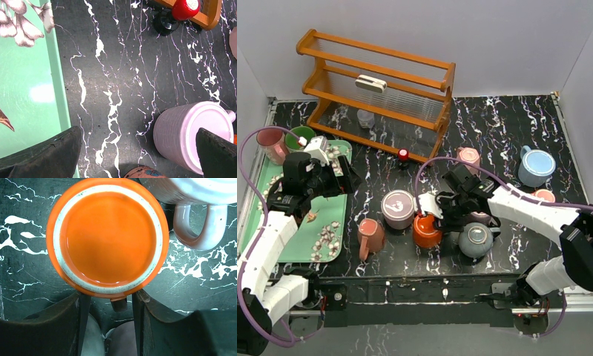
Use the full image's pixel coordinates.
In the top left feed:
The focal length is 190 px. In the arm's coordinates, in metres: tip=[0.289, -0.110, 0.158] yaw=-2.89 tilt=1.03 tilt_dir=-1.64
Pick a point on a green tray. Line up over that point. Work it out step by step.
Green tray: at (9, 80)
Spot straight below the gripper: (93, 126)
Offset right in the picture ≈ -0.104 m
Offset up in the picture ≈ 0.058 m
Picture right, in the arm's axes = (cos(yaw), sin(yaw)) = (cos(-2.89), sin(-2.89)) = (-0.969, -0.249)
Picture up, in the arm's axes = (-sin(yaw), cos(yaw)) = (0.249, -0.969)
Move = offset right · picture right + offset up · picture up = -0.104 · (-0.969, -0.249) + 0.058 · (0.249, -0.969) = (0.115, -0.030) m
Goal = tip + move = (0.289, -0.110) + (0.115, -0.030) = (0.404, -0.140) m
Distance to move = √(0.115² + (-0.030)²) = 0.119 m
Lined up already (within 0.02 m)? 0.119 ≥ 0.02, so no
